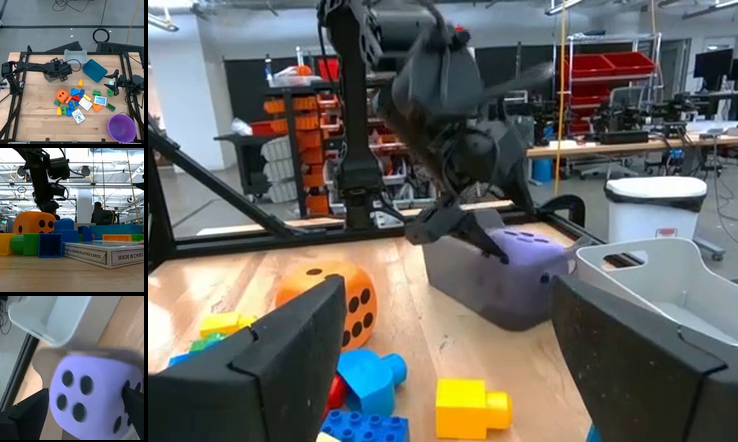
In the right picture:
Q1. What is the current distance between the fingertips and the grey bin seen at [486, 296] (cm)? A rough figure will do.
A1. About 36 cm from the grey bin seen at [486, 296].

